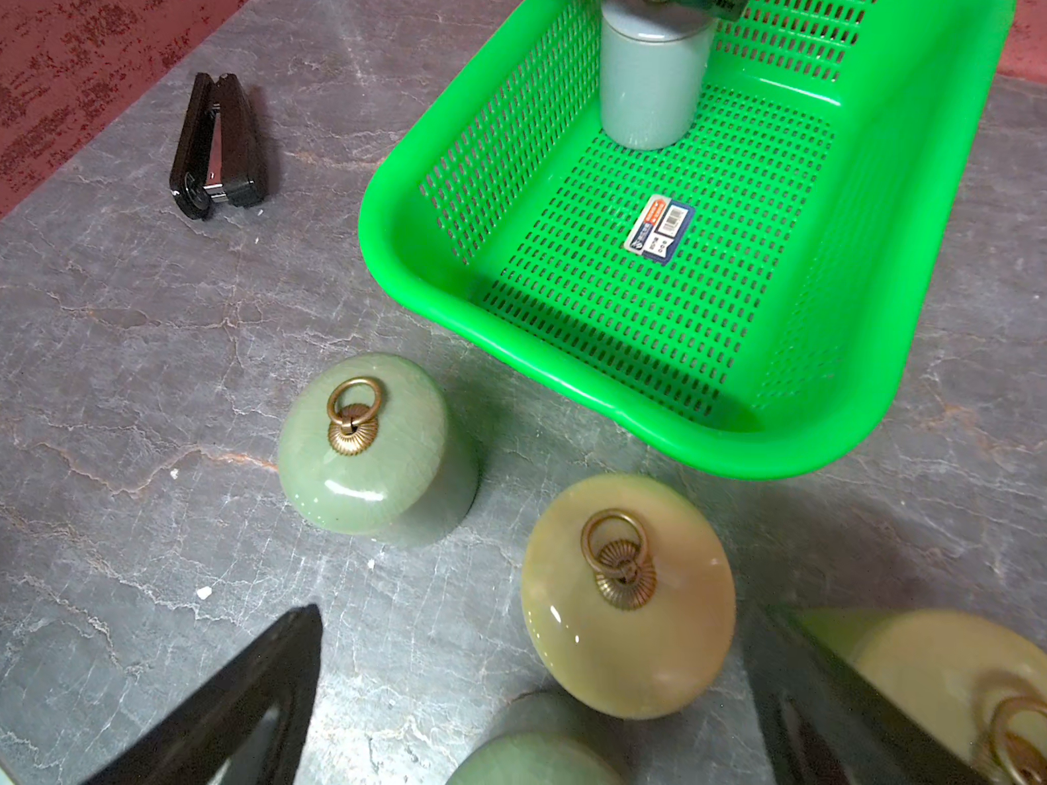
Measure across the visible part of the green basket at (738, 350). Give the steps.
Physical size: about 26.2 cm
Edges: (438, 100), (935, 254)
Size in the image = sqrt((935 - 438)^2 + (254 - 100)^2) = 520 px
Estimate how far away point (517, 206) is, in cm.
34.2
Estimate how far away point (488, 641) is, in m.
0.242
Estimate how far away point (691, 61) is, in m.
0.299
